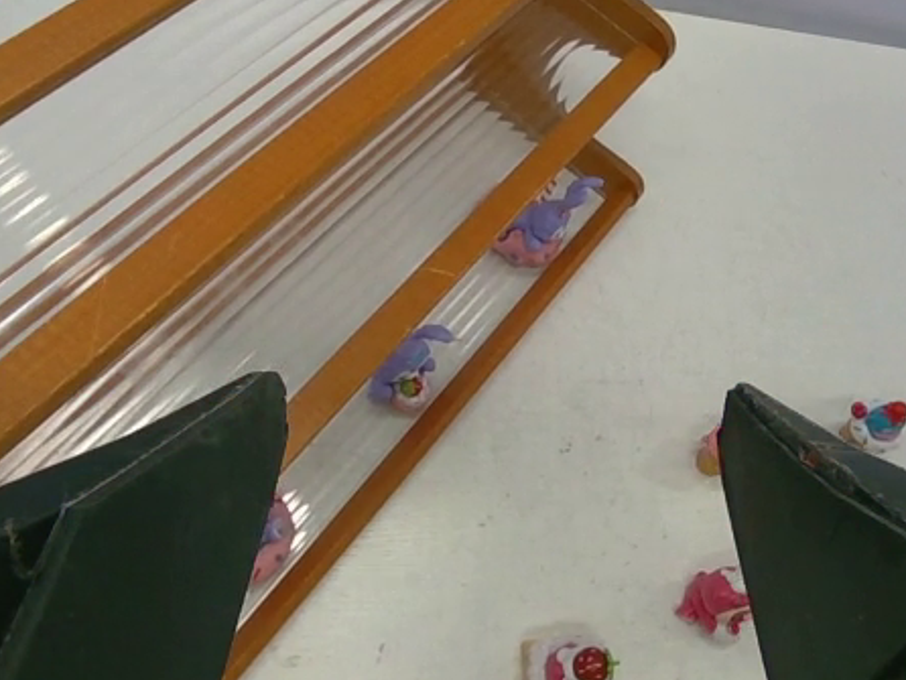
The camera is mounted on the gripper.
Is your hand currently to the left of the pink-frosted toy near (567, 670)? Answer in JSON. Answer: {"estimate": true}
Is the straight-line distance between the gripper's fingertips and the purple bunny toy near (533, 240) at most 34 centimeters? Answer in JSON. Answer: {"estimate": false}
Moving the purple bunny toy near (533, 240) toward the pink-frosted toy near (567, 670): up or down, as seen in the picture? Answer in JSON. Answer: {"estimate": "down"}
